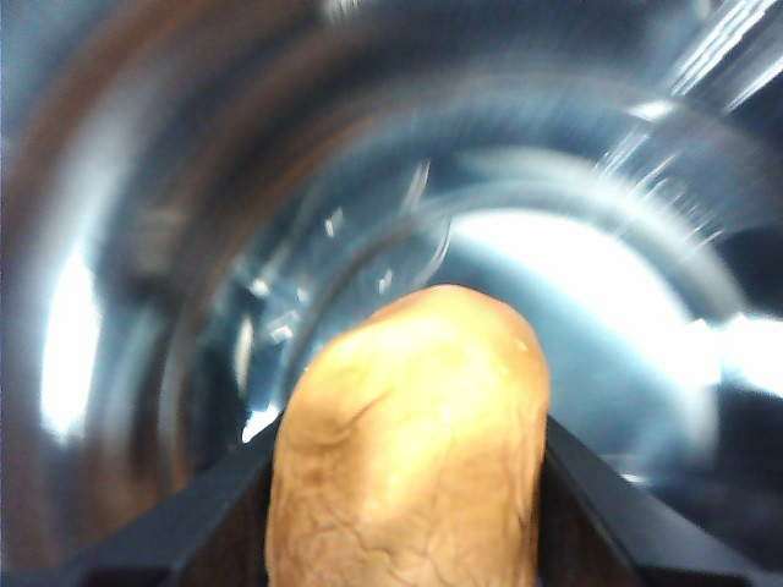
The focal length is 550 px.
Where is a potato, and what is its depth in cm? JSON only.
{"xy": [409, 451], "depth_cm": 8.4}
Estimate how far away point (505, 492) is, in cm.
8.6
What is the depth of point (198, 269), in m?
0.15
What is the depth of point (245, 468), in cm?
9.4
